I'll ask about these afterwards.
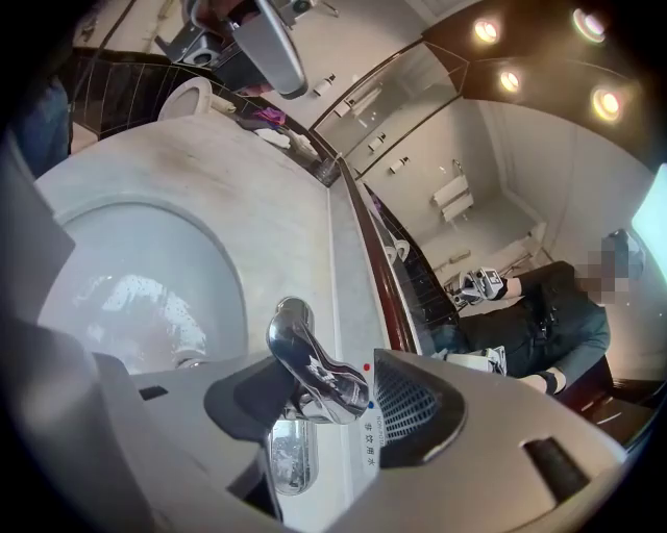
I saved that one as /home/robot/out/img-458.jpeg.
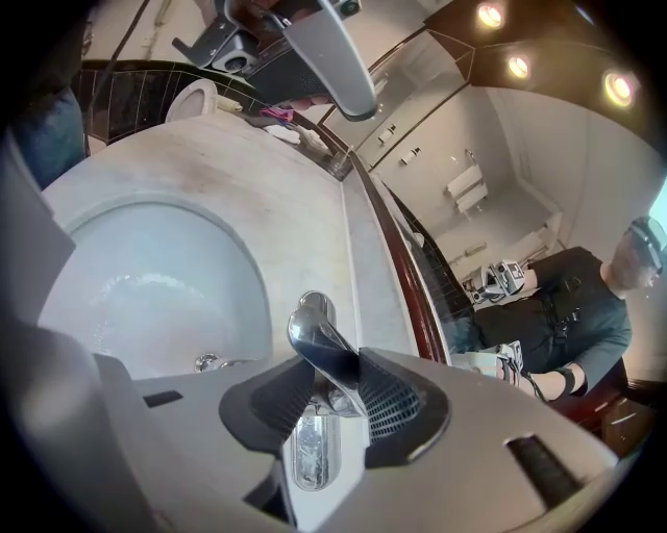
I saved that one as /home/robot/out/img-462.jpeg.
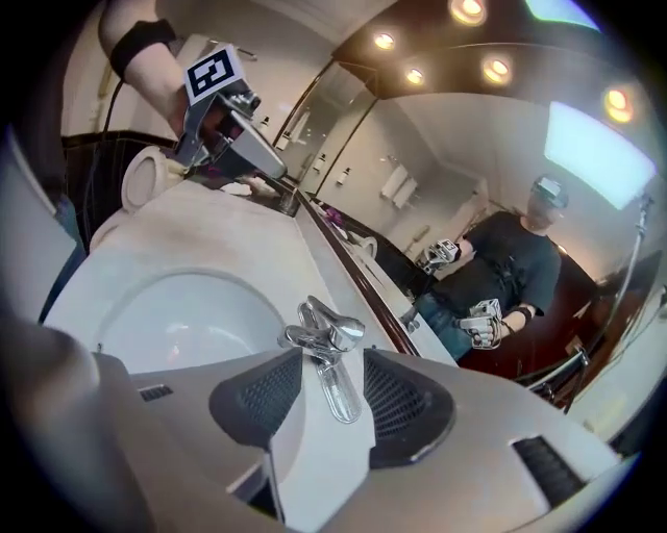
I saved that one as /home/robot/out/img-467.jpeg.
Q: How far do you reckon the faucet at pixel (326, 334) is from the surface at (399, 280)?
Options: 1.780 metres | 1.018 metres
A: 1.780 metres
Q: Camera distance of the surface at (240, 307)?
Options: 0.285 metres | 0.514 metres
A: 0.285 metres
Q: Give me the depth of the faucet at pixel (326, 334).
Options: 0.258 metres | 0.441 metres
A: 0.258 metres
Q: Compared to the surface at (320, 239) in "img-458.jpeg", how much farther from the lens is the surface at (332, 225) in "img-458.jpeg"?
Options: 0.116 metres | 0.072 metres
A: 0.072 metres
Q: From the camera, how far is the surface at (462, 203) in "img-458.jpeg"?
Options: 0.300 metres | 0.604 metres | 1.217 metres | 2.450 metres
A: 1.217 metres
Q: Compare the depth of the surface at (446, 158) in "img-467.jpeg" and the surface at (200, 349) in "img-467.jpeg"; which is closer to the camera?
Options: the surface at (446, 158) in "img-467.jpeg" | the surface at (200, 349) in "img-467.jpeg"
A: the surface at (200, 349) in "img-467.jpeg"
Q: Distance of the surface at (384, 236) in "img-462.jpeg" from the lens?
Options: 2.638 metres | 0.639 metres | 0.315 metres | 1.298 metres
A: 0.315 metres
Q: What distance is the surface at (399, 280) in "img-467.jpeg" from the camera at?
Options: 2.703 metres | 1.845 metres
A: 1.845 metres
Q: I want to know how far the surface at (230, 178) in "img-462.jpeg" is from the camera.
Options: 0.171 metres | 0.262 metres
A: 0.262 metres
